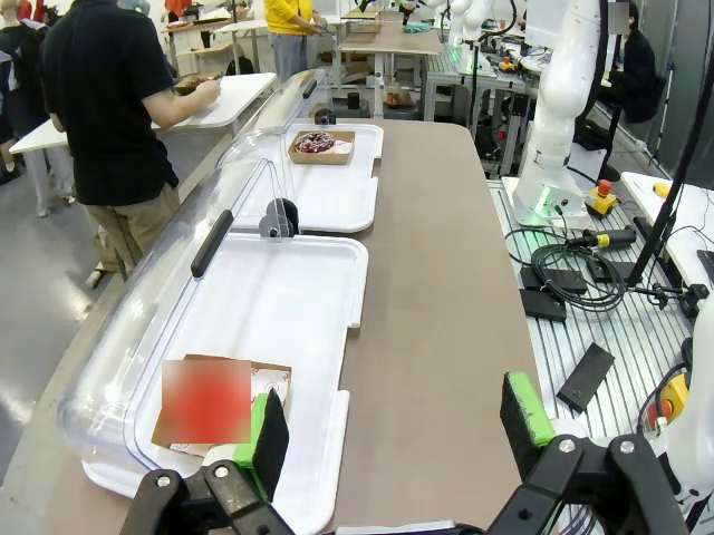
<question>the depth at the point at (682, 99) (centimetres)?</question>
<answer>roughly 246.8 cm</answer>
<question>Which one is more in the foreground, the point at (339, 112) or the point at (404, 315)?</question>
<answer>the point at (404, 315)</answer>
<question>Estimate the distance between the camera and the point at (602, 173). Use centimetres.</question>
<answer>roughly 245.1 cm</answer>
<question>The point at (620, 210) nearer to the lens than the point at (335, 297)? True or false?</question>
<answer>false</answer>
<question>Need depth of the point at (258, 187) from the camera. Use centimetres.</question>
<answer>roughly 55.7 cm</answer>
